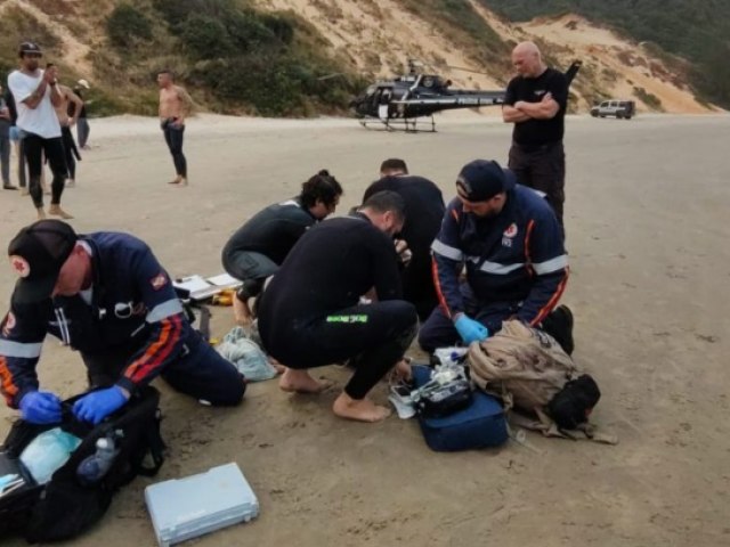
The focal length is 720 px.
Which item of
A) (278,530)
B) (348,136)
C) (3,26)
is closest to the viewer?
(278,530)

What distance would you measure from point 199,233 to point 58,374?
317 cm

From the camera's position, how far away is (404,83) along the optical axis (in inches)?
810

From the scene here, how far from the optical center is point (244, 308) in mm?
4629

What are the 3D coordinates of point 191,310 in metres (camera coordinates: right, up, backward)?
(-1.12, -0.24, -4.64)

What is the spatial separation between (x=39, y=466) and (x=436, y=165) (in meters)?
10.2

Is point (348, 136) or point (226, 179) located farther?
point (348, 136)

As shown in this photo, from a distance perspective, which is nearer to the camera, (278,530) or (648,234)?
(278,530)

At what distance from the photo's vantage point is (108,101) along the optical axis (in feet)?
63.5

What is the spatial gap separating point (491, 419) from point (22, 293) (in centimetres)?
200

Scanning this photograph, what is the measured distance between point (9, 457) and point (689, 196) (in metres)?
9.50

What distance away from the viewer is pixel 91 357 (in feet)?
10.6

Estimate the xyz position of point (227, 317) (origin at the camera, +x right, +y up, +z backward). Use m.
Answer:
(-0.91, -0.29, -4.77)

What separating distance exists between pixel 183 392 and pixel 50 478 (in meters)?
1.03

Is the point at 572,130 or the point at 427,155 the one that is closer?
the point at 427,155

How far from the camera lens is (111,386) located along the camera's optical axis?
2.97 m

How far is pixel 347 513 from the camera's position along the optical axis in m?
2.82

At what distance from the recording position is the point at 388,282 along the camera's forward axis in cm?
343

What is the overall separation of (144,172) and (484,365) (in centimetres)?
840

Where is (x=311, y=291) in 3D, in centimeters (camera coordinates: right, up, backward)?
(-24, -8, -327)

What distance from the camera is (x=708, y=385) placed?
393 cm

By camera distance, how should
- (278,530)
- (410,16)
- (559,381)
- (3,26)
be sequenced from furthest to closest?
(410,16) → (3,26) → (559,381) → (278,530)

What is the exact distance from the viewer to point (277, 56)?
1045 inches
